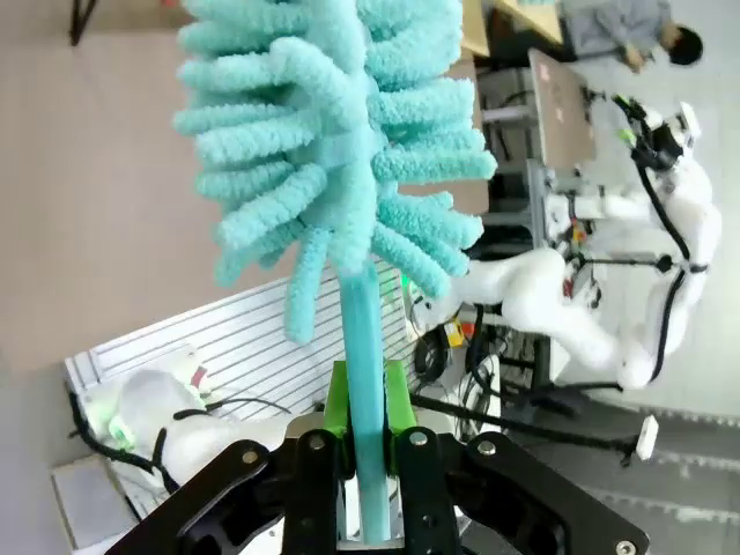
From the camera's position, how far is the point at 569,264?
217.4 centimetres

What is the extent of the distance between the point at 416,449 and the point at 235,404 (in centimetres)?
75.9

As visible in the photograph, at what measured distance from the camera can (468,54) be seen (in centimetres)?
106.0

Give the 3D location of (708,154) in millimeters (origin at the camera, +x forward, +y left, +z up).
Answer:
(2384, -2595, 1000)

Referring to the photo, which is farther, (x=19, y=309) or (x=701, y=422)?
(x=701, y=422)

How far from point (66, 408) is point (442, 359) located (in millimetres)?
1264

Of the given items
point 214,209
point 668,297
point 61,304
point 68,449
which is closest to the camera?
point 61,304

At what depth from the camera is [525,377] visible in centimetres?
305.5

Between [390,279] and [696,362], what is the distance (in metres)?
3.408

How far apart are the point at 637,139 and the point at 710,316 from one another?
3.186 meters

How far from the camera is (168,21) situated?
475mm

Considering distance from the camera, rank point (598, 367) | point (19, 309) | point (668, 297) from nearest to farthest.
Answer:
1. point (19, 309)
2. point (668, 297)
3. point (598, 367)

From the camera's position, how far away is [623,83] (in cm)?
269.3

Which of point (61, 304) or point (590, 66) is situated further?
point (590, 66)

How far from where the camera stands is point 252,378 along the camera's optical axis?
814 mm

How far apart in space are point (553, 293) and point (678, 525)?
260.7 cm

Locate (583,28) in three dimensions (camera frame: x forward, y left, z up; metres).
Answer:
(1.927, -1.242, 1.504)

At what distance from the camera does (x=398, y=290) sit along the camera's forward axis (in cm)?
113.4

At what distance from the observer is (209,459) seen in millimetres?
465

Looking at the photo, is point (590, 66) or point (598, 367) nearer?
point (598, 367)

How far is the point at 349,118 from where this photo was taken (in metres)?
0.081

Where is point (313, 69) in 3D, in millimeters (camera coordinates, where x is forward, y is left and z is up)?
(74, 11, 41)

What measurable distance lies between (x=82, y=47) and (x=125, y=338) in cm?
46.4
